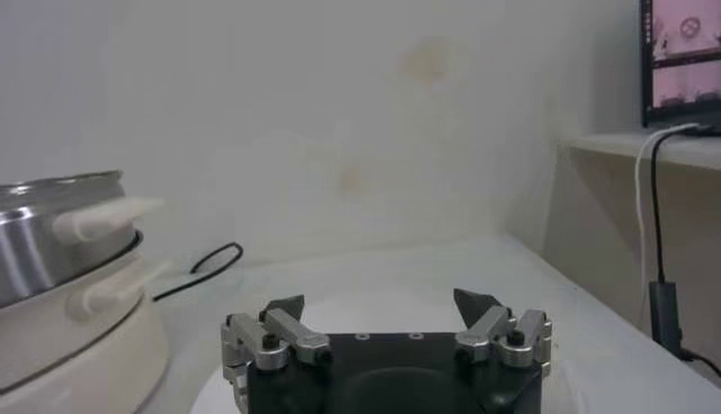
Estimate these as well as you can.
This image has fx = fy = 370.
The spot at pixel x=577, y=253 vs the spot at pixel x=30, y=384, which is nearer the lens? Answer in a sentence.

It's the spot at pixel x=30, y=384.

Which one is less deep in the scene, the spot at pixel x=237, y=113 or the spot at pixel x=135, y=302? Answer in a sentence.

It's the spot at pixel x=135, y=302.

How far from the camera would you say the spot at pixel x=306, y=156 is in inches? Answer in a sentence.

It's 25.8 inches away.

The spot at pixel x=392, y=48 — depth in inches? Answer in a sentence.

I'd estimate 24.2 inches.

